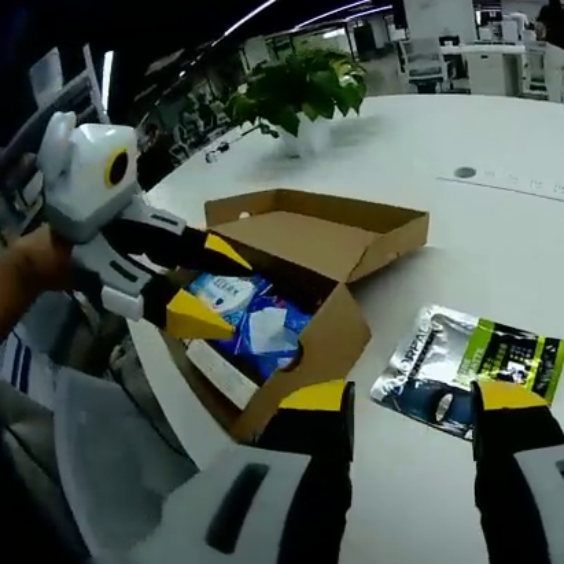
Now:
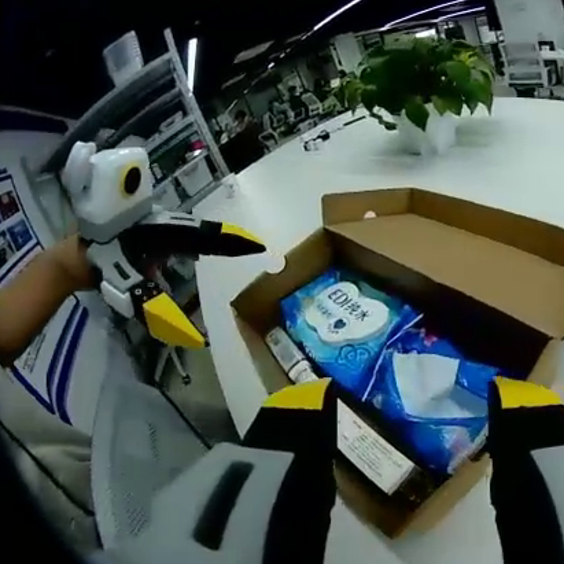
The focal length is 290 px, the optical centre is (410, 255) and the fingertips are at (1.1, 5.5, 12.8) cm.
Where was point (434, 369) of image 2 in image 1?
[271, 318]
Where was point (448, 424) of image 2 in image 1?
[280, 356]
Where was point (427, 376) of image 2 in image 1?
[267, 323]
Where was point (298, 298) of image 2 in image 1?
[194, 288]
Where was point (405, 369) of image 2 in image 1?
[255, 322]
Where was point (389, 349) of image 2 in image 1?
[248, 312]
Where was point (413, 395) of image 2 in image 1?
[259, 338]
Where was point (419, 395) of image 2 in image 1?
[262, 338]
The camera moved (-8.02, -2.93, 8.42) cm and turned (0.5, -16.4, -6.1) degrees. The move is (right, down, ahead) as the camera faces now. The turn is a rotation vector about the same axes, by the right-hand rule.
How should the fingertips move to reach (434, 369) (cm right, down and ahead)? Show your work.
Same point in image 1: (271, 318)
Lens distortion: too large to triangulate
Depth ≈ 19.5 cm
Right of the camera ≈ 1.7 cm
Down from the camera ≈ 8.1 cm
From the fingertips = (right, down, depth) - fingertips = (1.7, 8.1, 19.5) - (1.1, 5.5, 12.8) = (0.6, 2.6, 6.7) cm
Between the fingers? no
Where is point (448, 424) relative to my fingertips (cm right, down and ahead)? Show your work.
Same point in image 1: (280, 356)
Lens distortion: too large to triangulate
Depth ≈ 16.6 cm
Right of the camera ≈ 2.5 cm
Down from the camera ≈ 11.1 cm
From the fingertips = (right, down, depth) - fingertips = (2.5, 11.1, 16.6) - (1.1, 5.5, 12.8) = (1.4, 5.6, 3.8) cm
Between the fingers? no
